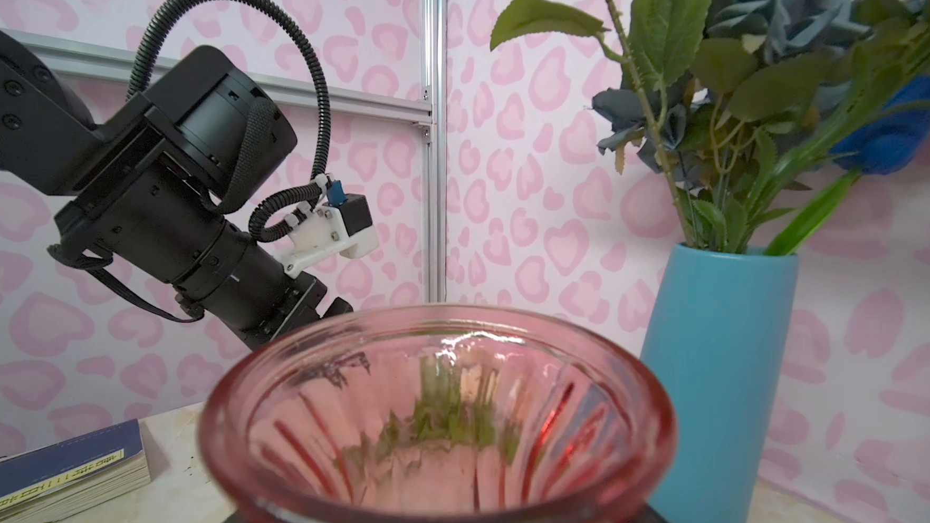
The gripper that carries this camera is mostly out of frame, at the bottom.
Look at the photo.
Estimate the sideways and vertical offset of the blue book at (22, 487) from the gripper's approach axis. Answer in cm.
You'd move 37.5 centimeters to the left and 18.7 centimeters down.
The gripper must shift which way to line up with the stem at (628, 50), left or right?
Should be right.
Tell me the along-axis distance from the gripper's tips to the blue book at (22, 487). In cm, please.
Around 16.2 centimeters to go.
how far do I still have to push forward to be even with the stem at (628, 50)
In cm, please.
Estimated 21.3 centimeters.
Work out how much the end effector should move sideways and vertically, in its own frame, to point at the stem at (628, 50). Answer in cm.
Aligning the claw with the stem at (628, 50) in gripper coordinates takes 12.4 centimeters to the right and 12.7 centimeters up.
